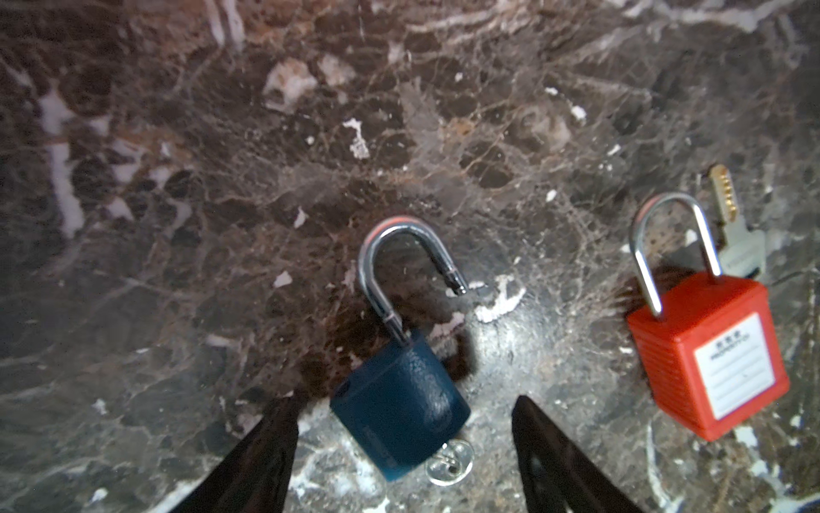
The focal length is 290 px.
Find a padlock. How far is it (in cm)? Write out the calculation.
Position in the image: (704, 337)
Edge pixels: (657, 195), (738, 423)
Apparent size = √((738 − 657)² + (423 − 195)²) = 242 px
Real size ≈ 8.4 cm
Depth = focal length × real size / apparent size = 290 × 8.4 / 242 = 10.1 cm
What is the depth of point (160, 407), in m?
0.098
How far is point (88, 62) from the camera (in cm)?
8.3
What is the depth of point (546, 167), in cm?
10.5
